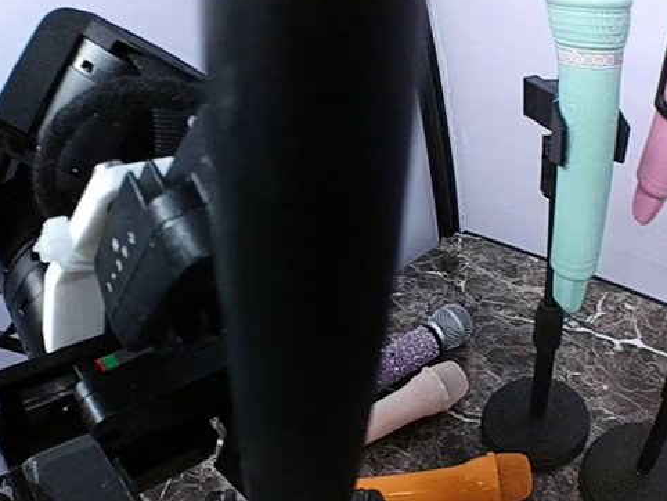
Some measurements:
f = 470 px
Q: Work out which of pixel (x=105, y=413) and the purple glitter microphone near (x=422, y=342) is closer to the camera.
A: Pixel (x=105, y=413).
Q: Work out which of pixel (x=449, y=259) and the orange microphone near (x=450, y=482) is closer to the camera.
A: The orange microphone near (x=450, y=482).
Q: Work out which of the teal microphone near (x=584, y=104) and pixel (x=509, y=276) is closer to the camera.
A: The teal microphone near (x=584, y=104).
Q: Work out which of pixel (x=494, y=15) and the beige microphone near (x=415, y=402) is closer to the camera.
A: The beige microphone near (x=415, y=402).
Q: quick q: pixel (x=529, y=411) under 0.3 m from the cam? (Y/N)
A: N.
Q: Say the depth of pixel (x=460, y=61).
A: 65.3 cm.
